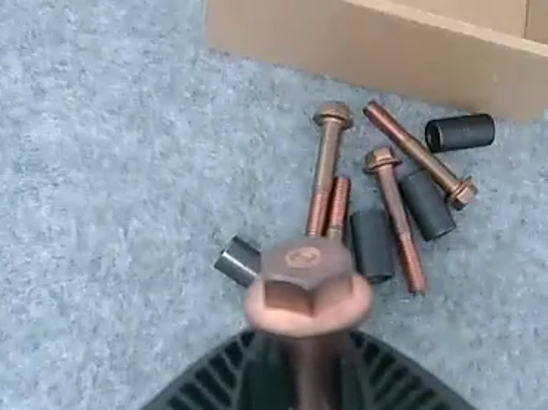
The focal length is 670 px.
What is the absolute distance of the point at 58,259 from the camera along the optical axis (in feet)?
1.01

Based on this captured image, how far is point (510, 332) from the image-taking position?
33.6 centimetres

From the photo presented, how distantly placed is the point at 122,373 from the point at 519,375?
0.19 metres

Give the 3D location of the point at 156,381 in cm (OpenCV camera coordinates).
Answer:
(-5.1, 7.8, 29.9)

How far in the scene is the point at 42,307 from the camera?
0.30 meters

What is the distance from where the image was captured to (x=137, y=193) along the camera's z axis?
324mm

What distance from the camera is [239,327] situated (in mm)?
312

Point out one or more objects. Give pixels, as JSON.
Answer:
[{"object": "bolt", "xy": [310, 302]}]

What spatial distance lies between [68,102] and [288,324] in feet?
0.81

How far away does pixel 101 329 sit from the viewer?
0.30 meters

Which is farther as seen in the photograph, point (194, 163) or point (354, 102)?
point (354, 102)

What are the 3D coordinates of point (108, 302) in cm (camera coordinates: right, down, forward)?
(-7.3, 4.4, 30.7)

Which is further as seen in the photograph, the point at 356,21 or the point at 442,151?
the point at 442,151

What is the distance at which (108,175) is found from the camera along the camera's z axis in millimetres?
325

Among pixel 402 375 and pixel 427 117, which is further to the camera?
pixel 427 117

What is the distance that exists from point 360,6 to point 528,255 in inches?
6.34

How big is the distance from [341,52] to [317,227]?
8.9 cm

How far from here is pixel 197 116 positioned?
34.2cm
